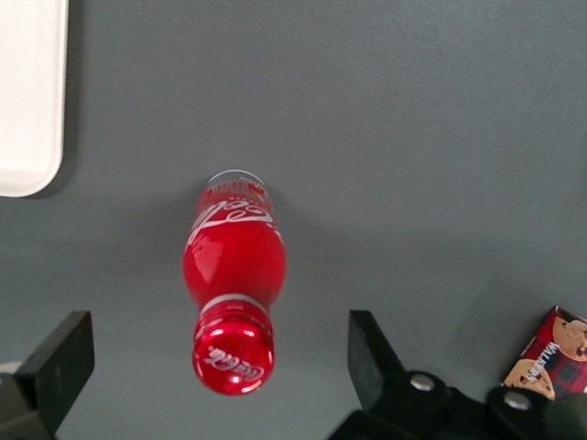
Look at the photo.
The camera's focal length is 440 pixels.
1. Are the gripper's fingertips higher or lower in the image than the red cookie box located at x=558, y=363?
higher
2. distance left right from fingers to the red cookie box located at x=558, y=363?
248 mm to the right
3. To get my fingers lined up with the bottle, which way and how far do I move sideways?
6 mm to the right
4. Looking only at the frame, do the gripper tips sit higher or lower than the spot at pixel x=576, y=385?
higher
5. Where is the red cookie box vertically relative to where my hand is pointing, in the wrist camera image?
115 mm down
